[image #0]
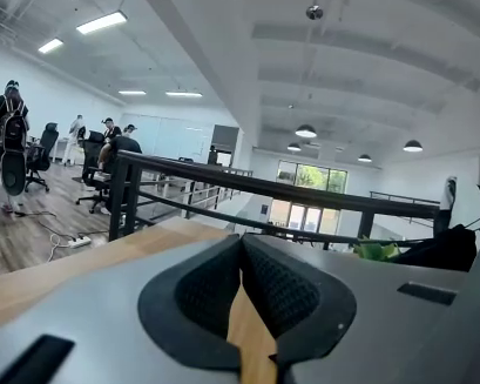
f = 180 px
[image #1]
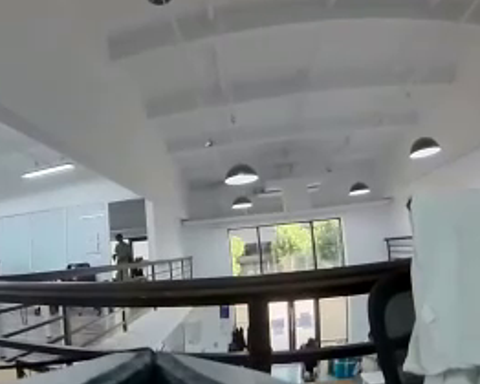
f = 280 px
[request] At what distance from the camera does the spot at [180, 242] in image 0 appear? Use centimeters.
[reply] 63
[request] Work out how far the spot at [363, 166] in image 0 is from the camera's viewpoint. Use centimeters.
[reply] 575
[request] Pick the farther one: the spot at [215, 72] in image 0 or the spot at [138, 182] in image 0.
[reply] spot at [215, 72] in image 0
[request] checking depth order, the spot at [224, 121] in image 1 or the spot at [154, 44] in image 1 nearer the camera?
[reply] spot at [154, 44] in image 1
